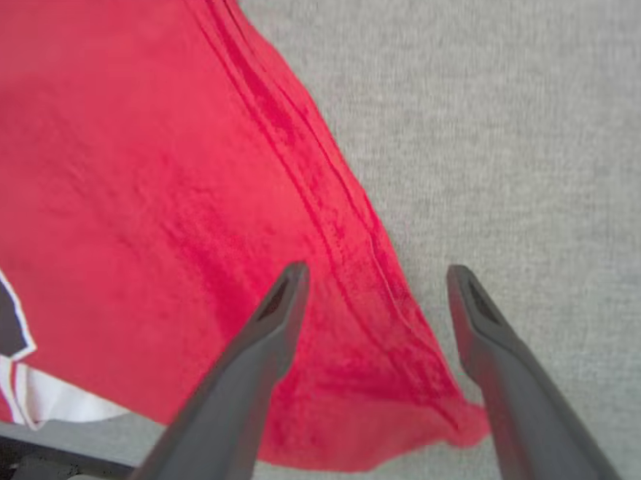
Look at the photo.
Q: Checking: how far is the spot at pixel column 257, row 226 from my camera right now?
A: 14.4 cm
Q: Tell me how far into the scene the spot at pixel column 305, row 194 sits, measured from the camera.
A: 14.0 cm
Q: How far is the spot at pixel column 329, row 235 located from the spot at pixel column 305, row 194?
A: 1.8 cm
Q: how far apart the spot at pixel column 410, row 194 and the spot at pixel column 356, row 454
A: 10.6 cm
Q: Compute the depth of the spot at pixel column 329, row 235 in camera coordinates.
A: 13.8 cm
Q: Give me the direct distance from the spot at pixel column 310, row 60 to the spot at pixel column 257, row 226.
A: 7.0 cm
